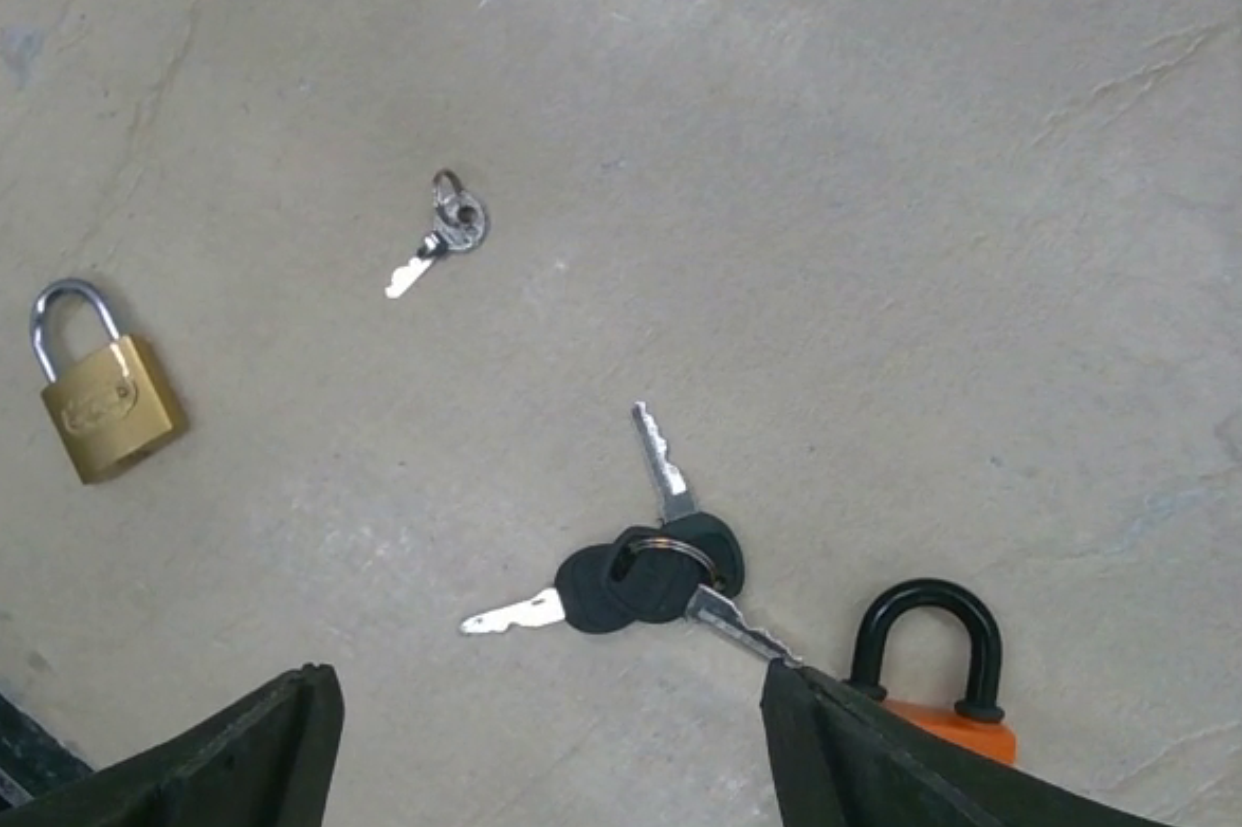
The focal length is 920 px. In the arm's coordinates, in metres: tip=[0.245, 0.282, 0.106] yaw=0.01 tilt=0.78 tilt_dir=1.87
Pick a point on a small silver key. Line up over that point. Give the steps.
Small silver key: at (458, 235)
Going straight down, the gripper lands at: (645, 580)
Gap right in the picture ≈ -0.052 m
Gap up in the picture ≈ 0.088 m
Picture right, in the arm's axes = (cos(yaw), sin(yaw)) = (cos(0.01), sin(0.01)) = (1.000, 0.010)
Picture up, in the arm's axes = (-sin(yaw), cos(yaw)) = (-0.010, 1.000)
Move = gap right * picture right + gap up * picture up = -0.052 * (1.000, 0.010) + 0.088 * (-0.010, 1.000) = (-0.053, 0.087) m
New position = tip + move = (0.245, 0.282) + (-0.053, 0.087) = (0.192, 0.369) m
Distance to move = sqrt((-0.053)^2 + 0.087^2) = 0.102 m
Lined up before the move (within 0.02 m)? 0.102 >= 0.02, so no
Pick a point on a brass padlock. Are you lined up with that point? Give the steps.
Brass padlock: at (108, 400)
Going straight down, the gripper lands at: (645, 580)
Gap right in the picture ≈ -0.156 m
Gap up in the picture ≈ 0.046 m
Picture right, in the arm's axes = (cos(yaw), sin(yaw)) = (cos(0.01), sin(0.01)) = (1.000, 0.010)
Picture up, in the arm's axes = (-sin(yaw), cos(yaw)) = (-0.010, 1.000)
Move = gap right * picture right + gap up * picture up = -0.156 * (1.000, 0.010) + 0.046 * (-0.010, 1.000) = (-0.156, 0.044) m
New position = tip + move = (0.245, 0.282) + (-0.156, 0.044) = (0.089, 0.326) m
Distance to move = sqrt((-0.156)^2 + 0.044^2) = 0.162 m
Lined up (within 0.02 m)? 0.162 >= 0.02, so no
